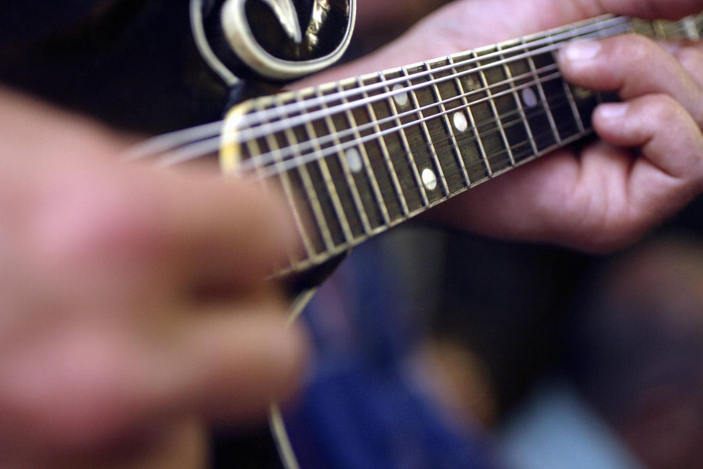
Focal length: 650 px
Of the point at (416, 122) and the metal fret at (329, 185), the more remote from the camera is the point at (416, 122).
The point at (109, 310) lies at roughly 10.4 centimeters from the camera.
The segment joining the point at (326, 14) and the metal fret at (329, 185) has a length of 4.6 centimeters.
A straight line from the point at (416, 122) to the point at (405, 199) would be 2.2 centimeters long.
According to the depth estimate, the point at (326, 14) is 16.6 centimeters from the camera.
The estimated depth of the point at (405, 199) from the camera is 17.5 centimeters.
